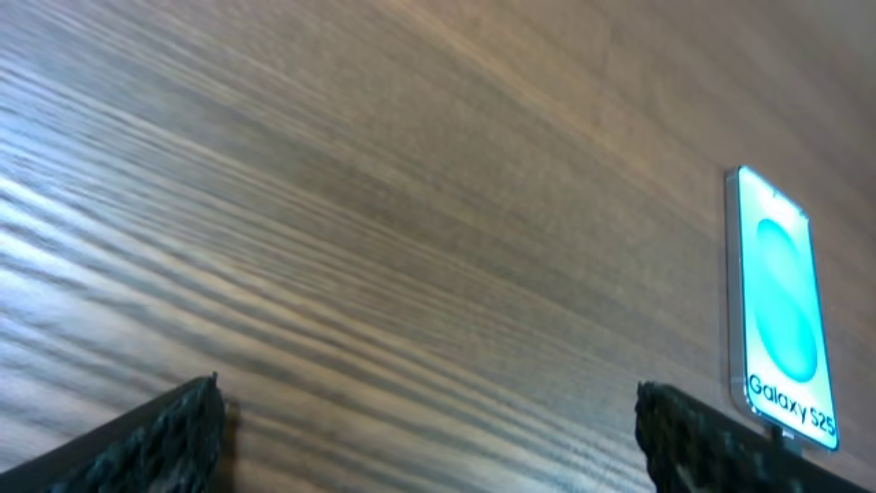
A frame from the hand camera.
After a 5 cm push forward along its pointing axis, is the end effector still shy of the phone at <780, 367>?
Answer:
yep
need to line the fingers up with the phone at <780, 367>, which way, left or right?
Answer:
right
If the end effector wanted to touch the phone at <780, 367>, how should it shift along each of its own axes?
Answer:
16.8 cm to the right, 7.5 cm down, 9.7 cm forward
